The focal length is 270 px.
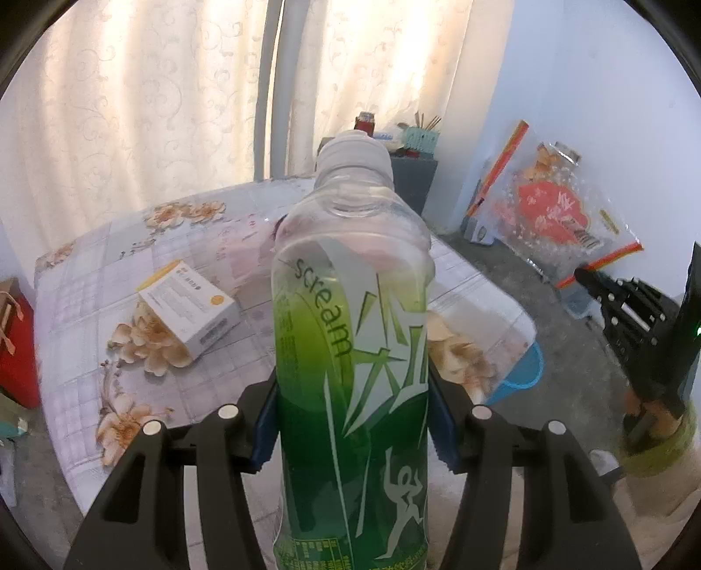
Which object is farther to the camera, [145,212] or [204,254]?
[145,212]

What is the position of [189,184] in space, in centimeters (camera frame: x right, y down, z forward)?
(-59.1, -41.1, 80.2)

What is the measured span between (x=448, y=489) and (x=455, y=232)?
143.3cm

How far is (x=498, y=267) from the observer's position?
1244 millimetres

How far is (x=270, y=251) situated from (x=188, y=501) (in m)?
0.307

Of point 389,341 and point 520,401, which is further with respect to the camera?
point 520,401

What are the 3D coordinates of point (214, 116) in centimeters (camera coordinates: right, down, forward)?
(-48.1, -63.3, 70.3)

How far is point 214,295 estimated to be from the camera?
24.1 cm

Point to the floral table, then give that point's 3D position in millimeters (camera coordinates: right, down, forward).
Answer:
[175, 394], at (-157, 88, 193)

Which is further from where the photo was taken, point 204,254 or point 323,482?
point 204,254

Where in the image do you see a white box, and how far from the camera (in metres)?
[193, 307], 0.226 metres

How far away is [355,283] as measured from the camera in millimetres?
77

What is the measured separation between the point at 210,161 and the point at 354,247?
101.7 cm

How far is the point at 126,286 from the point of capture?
0.858ft

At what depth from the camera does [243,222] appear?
38.8 centimetres

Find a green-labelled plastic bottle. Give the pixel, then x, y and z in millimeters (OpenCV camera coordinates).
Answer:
[351, 351], at (0, 16, 75)

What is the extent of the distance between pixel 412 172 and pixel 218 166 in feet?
2.703

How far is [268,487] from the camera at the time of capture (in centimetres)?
15.8

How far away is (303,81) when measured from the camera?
0.730 m

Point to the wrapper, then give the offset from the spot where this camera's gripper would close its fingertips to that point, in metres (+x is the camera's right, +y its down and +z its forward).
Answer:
(557, 211), offset (0.175, -0.107, 0.040)

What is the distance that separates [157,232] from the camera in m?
0.345
